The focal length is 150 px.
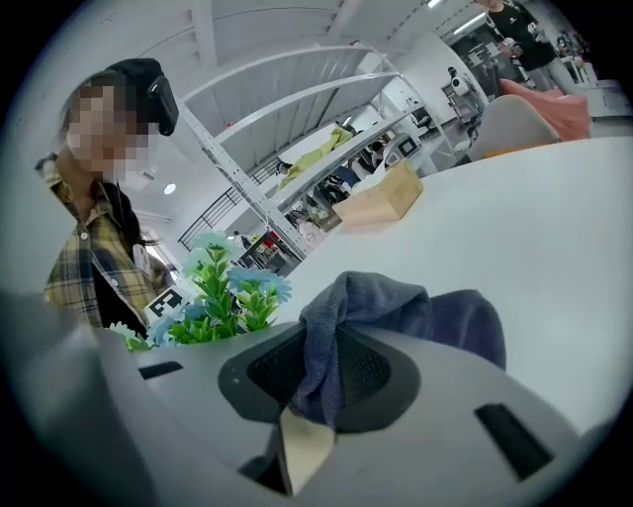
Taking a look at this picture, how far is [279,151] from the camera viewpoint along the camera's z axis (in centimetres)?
116.8

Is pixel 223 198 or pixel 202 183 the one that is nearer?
pixel 202 183

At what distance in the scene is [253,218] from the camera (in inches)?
245.26

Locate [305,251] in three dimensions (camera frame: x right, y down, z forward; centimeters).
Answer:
(-7.4, 1.3, 70.3)

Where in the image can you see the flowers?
(226, 296)

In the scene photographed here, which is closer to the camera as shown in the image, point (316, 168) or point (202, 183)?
point (316, 168)

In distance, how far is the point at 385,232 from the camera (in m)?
0.285

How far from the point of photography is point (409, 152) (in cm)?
123.5

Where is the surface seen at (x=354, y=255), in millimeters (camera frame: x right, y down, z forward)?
(70, 16, 304)

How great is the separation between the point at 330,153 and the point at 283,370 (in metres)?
0.851

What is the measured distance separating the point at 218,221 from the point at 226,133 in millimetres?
6583

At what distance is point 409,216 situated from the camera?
259mm

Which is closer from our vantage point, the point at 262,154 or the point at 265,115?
the point at 265,115

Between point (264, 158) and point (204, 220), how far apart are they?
6.275 m

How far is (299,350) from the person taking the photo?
0.281ft

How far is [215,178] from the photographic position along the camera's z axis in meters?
5.100

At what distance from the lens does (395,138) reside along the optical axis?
4.055ft

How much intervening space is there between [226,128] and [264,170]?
6.338 m

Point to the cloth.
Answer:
(396, 315)
